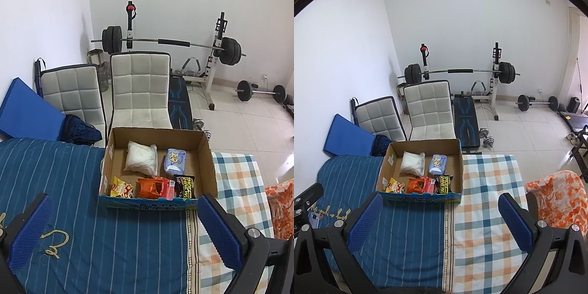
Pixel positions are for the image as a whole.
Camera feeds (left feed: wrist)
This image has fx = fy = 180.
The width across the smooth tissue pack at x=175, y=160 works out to 7.6 centimeters.
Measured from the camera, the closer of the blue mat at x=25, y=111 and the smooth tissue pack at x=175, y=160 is the smooth tissue pack.
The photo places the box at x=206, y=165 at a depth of 54.3 centimeters.
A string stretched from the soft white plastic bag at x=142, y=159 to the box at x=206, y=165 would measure 21.6 centimeters.
